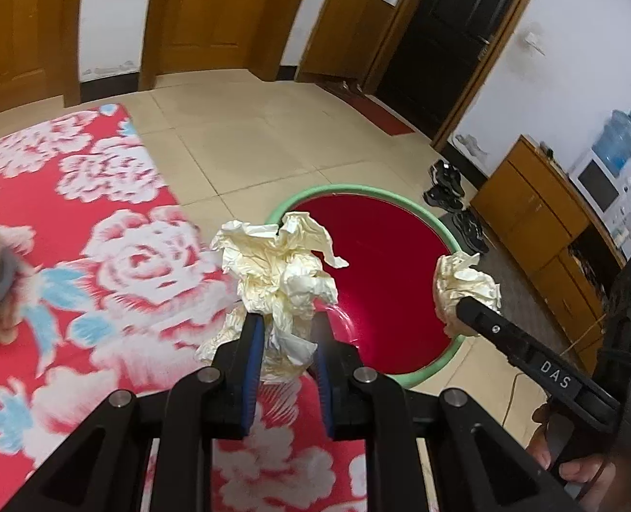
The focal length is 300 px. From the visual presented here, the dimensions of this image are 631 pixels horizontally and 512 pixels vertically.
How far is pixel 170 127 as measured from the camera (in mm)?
1159

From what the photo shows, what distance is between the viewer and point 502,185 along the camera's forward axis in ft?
4.458

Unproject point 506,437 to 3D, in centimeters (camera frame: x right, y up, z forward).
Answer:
(4.7, -4.4, 5.0)

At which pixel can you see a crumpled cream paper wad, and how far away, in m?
(281, 272), 0.121 m

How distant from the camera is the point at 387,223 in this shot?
39.0cm

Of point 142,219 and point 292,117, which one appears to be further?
point 292,117

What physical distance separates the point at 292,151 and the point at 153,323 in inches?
51.21

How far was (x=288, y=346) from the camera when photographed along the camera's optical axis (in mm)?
115

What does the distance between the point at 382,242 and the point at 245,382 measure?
36.2 centimetres

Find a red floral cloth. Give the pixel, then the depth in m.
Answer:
[117, 262], 0.172 m

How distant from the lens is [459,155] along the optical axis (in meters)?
1.983

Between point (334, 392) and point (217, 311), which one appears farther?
point (217, 311)

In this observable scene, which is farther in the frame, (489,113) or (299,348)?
(489,113)

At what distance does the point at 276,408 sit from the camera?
0.158m

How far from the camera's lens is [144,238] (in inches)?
7.57

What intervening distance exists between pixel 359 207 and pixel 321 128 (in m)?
1.394

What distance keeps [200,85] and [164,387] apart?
1.857 metres

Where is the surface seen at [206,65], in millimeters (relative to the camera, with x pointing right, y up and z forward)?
(-727, 1316, 1621)

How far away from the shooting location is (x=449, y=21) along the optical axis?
5.330 feet
